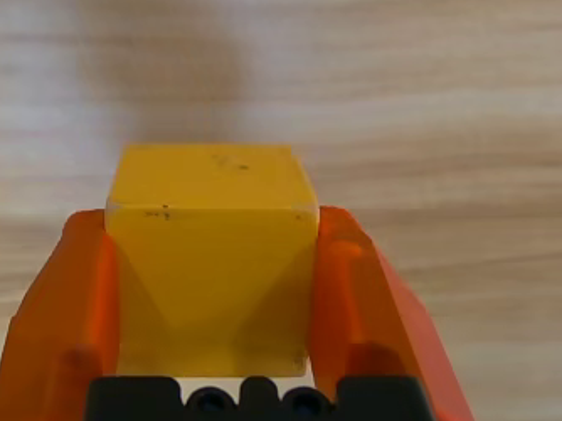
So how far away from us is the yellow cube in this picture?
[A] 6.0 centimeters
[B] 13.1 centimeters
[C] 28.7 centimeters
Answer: B
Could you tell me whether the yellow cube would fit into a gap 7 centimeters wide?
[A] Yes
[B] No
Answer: A
